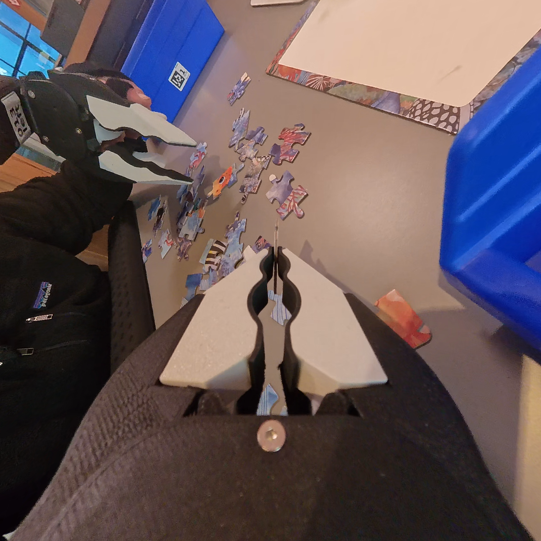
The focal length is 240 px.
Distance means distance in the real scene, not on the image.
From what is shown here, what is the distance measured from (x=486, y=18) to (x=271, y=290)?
24.4 cm

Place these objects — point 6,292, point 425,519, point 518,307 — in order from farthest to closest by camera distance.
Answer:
point 6,292
point 518,307
point 425,519

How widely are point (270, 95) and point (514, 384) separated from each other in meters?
0.366

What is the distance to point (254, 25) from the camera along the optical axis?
409mm

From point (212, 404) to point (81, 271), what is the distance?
481mm

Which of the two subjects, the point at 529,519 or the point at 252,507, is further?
the point at 529,519

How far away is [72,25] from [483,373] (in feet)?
3.510

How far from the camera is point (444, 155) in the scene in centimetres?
15.2

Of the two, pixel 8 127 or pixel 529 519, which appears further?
pixel 8 127

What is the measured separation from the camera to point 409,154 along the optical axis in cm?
16.8

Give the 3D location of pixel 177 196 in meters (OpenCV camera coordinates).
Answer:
(-0.162, -0.129, 0.416)

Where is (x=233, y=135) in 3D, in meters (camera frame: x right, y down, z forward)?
(-0.053, -0.197, 0.347)

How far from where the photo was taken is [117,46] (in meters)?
0.687

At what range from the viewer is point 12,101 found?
0.223 meters

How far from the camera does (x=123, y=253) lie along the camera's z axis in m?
0.452

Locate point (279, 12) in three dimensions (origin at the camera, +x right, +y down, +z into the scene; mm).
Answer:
(14, -392, 362)

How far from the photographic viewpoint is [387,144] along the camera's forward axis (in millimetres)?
181

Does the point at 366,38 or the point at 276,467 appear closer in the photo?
the point at 276,467

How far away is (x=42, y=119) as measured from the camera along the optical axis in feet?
0.807

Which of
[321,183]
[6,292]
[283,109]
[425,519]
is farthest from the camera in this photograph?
[6,292]

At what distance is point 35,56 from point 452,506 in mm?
6787

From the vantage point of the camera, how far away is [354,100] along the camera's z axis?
214 millimetres

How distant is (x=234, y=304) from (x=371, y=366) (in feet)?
0.163
